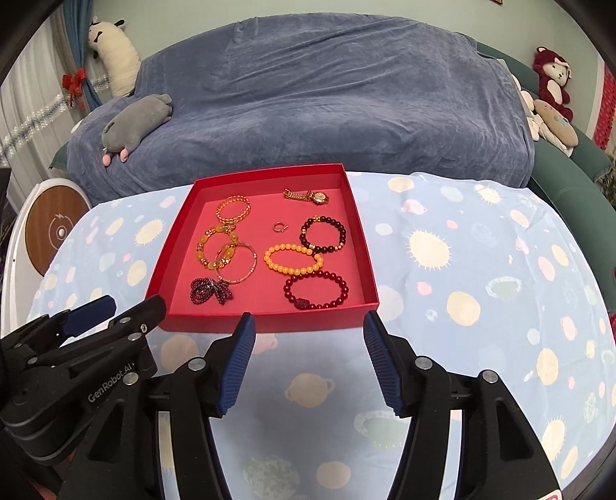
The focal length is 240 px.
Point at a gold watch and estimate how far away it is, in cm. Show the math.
Pixel: (307, 195)
Opposite edges: (283, 191), (329, 200)
Size in pixels = √((329 − 283)² + (200 − 191)²) = 47 px
Physical size ≈ 7.4 cm
Distance from the camera = focal length × physical size / size in pixels = 240 × 7.4 / 47 = 37.8 cm
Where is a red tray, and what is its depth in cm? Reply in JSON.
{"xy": [364, 246], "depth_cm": 23.7}
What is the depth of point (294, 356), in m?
0.22
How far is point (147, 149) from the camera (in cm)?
75.8
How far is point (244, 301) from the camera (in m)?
0.26
